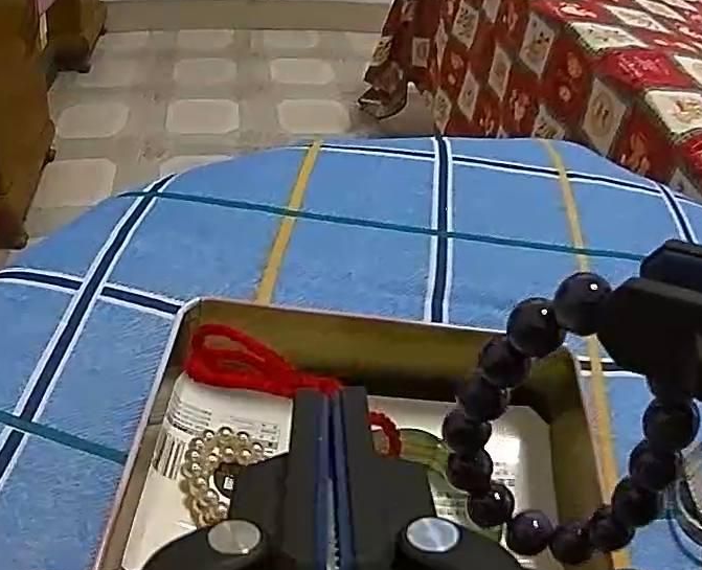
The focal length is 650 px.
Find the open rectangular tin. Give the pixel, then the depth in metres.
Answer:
(399, 332), 0.238 metres

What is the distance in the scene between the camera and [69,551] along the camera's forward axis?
7.37 inches

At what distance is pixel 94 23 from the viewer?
1.804 meters

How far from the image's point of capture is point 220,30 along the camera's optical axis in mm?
2071

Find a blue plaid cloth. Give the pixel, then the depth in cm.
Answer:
[104,358], 25.0 cm

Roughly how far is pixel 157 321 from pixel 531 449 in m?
0.164

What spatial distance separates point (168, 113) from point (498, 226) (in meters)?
1.454

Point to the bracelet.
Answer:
[523, 431]

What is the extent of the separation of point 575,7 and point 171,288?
74.0 cm

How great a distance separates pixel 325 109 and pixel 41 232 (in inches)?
33.77

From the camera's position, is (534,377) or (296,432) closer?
(296,432)

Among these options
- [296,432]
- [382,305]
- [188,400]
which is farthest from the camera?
[382,305]

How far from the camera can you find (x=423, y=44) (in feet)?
4.331

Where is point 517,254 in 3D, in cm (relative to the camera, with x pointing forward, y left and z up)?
(33.1, -8.7, 1.5)

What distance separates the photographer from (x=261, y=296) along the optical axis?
11.38 inches

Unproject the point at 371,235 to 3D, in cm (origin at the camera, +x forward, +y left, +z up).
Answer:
(32.9, -1.1, 2.5)

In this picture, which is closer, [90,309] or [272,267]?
[90,309]

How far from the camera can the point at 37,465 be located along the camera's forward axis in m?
0.208

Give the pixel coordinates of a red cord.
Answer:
(246,358)

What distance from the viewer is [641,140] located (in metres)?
0.608

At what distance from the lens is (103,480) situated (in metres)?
0.210
